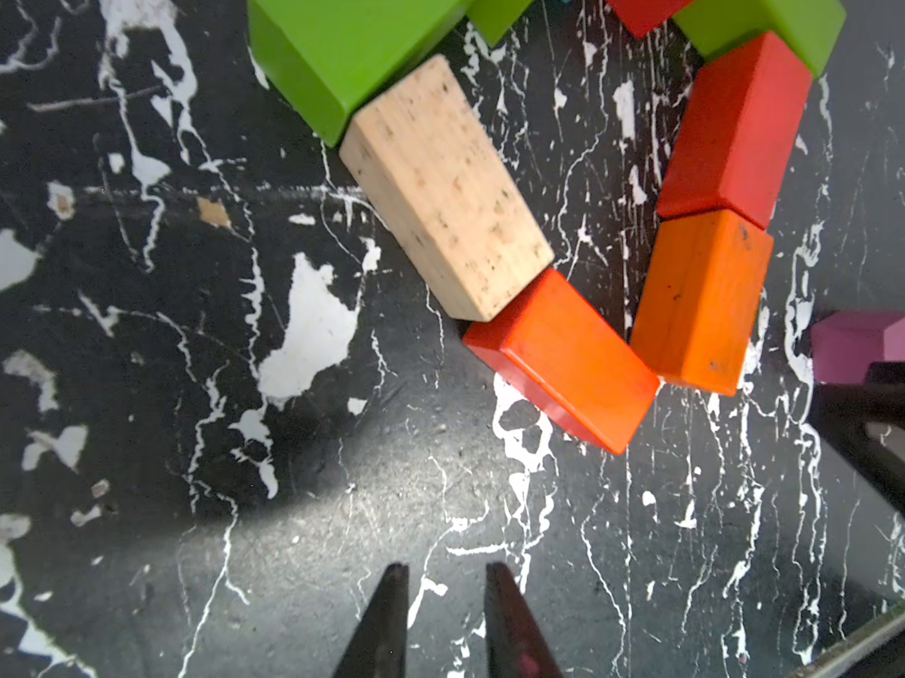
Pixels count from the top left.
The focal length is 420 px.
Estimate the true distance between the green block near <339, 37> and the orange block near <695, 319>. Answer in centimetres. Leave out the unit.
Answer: 13.3
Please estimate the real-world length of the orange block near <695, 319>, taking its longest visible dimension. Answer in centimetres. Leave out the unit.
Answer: 5.9
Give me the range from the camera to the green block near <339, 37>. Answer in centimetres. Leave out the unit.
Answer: 9.6
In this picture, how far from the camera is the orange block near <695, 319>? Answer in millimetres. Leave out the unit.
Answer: 145
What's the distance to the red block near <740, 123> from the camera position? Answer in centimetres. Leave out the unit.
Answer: 14.6
